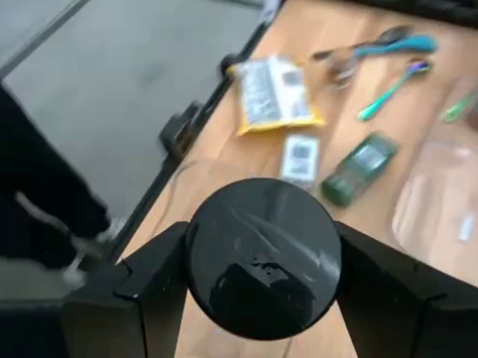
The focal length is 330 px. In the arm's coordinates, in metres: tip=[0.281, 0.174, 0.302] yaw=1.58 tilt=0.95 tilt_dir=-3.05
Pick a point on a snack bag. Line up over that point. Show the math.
Snack bag: pixel (277, 107)
Going straight down, the gripper lands at: (255, 233)
Offset right in the image ≈ 0.040 m
Offset up in the image ≈ 0.300 m
Image right, in the arm's axes = (cos(yaw), sin(yaw)) = (cos(1.58), sin(1.58)) = (-0.009, 1.000)
Image up, in the arm's axes = (-sin(yaw), cos(yaw)) = (-1.000, -0.009)
Move = offset right × image right + offset up × image up = 0.040 × (-0.009, 1.000) + 0.300 × (-1.000, -0.009) = (-0.300, 0.037) m
New position = tip + move = (0.281, 0.174) + (-0.300, 0.037) = (-0.019, 0.211) m
Distance to move = √((-0.300)² + 0.037²) = 0.302 m
Lined up to begin with (within 0.02 m)? 0.302 ≥ 0.02, so no
